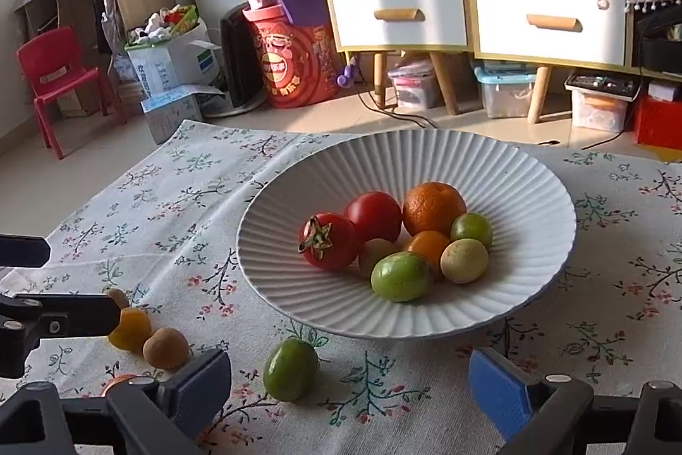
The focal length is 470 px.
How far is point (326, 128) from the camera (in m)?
1.274
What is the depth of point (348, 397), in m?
0.230
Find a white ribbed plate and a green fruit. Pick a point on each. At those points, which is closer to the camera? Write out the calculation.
White ribbed plate: pixel (291, 196), depth ~ 32.7 cm
Green fruit: pixel (291, 368), depth ~ 22.9 cm
Compare the depths: 22.9 < 32.7
Closer to the camera: green fruit
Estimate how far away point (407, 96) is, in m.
1.256
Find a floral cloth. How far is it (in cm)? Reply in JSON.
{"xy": [670, 297], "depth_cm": 23.0}
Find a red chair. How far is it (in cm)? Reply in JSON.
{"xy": [60, 82], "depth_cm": 162.2}
